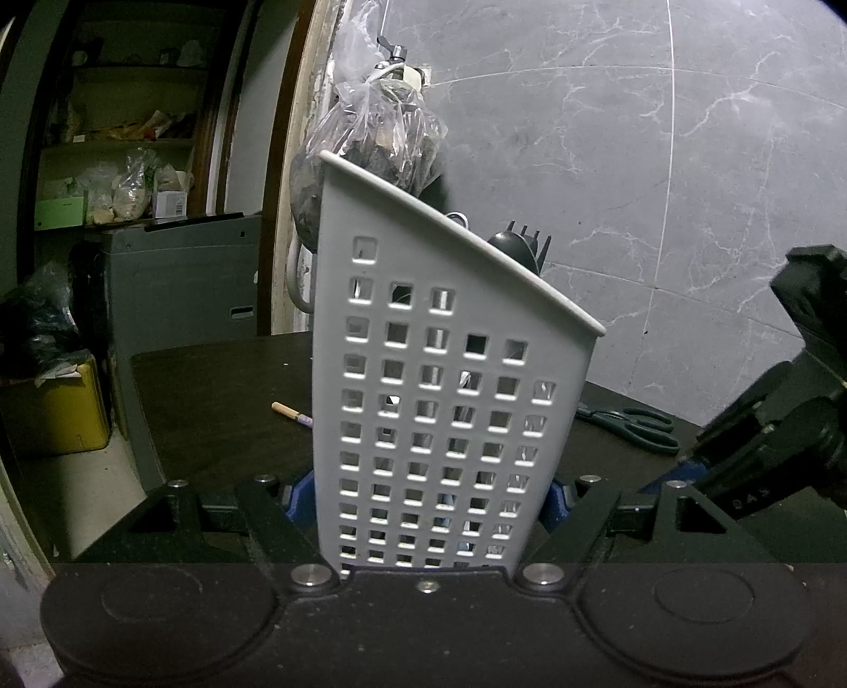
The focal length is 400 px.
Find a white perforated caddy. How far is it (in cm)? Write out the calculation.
Pixel: (445, 403)
Edges: (312, 360), (589, 364)
Span in the image = sqrt((589 - 312)^2 + (364 - 360)^2) = 277 px
Actual span ≈ 6.5 cm
Depth = focal length * actual span / span in the image = 400 * 6.5 / 277 = 9.4 cm
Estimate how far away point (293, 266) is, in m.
0.63
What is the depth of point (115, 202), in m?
1.25
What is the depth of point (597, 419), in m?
0.37
